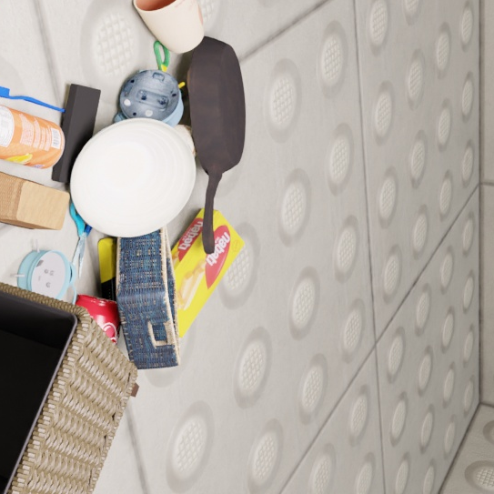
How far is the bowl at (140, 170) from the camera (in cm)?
116.1
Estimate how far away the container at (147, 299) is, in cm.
119.2
